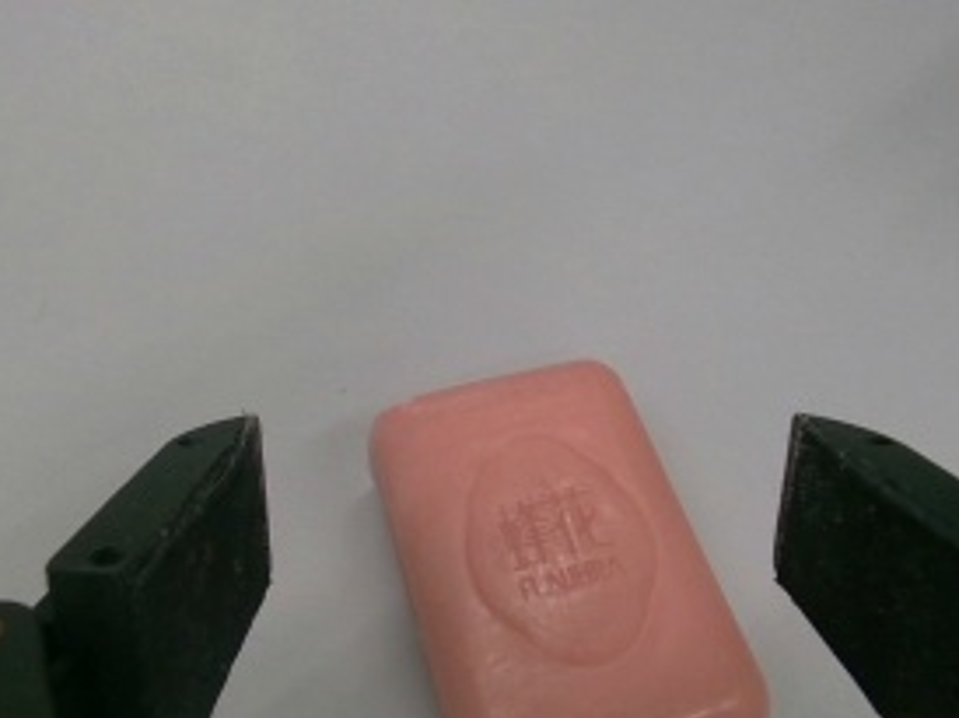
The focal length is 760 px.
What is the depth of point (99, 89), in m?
0.236
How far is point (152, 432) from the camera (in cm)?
17.4
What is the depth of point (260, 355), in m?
0.185
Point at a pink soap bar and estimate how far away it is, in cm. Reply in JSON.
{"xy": [586, 649], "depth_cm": 12.3}
